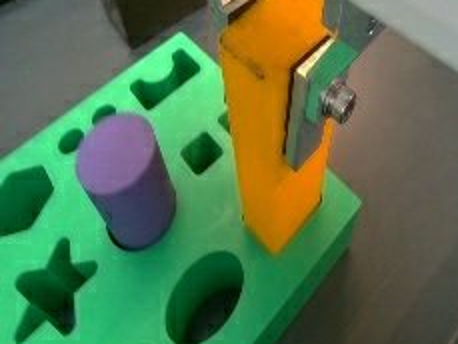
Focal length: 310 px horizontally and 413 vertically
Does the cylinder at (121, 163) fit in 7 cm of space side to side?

Yes.

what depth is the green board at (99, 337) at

19.1 cm, roughly.

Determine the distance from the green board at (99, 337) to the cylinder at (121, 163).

My estimate is 8.2 cm.

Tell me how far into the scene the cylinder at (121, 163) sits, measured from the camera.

Depth: 18.7 cm.

